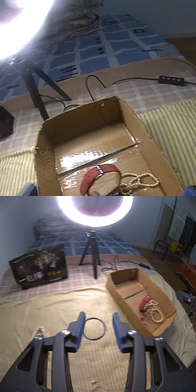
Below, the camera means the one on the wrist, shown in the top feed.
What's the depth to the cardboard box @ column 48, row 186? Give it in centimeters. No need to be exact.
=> 24
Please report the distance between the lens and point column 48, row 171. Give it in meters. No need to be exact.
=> 0.27
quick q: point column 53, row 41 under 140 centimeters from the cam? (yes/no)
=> yes
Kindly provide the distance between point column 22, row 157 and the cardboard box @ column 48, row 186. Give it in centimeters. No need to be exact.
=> 15
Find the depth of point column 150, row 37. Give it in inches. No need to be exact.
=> 32
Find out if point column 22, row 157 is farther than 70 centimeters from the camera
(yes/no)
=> no
